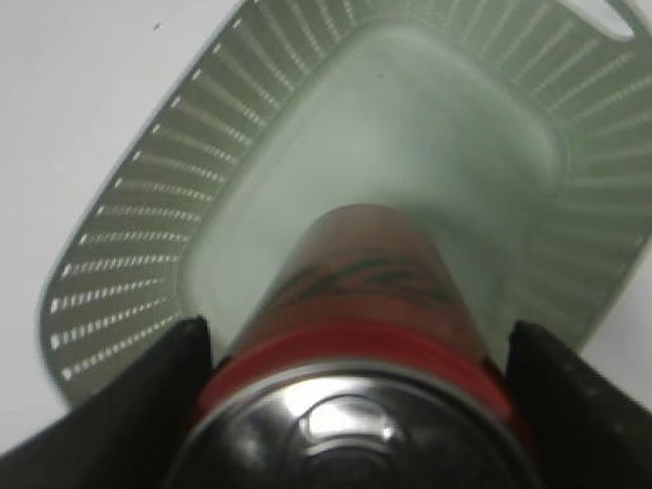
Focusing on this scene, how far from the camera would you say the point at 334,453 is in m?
0.082

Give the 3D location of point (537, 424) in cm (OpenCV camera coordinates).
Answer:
(3.4, 2.9, 10.3)

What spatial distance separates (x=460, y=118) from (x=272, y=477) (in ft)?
0.722

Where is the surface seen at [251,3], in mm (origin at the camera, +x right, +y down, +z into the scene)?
(-27, -88, 220)

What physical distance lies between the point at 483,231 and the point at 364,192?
56mm

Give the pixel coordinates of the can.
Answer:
(362, 299)

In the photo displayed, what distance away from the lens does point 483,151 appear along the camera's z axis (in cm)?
27.3

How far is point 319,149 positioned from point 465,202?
7.0 centimetres

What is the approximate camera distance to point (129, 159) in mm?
219

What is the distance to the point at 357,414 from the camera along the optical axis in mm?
81

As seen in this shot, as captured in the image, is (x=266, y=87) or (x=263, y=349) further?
(x=266, y=87)

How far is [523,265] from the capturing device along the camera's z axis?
0.263m

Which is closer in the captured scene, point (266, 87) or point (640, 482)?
point (640, 482)

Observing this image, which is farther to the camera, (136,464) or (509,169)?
(509,169)

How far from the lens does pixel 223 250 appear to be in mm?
284

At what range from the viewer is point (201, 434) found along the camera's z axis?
3.32 inches

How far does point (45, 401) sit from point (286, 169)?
0.155 m

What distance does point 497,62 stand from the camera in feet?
0.868
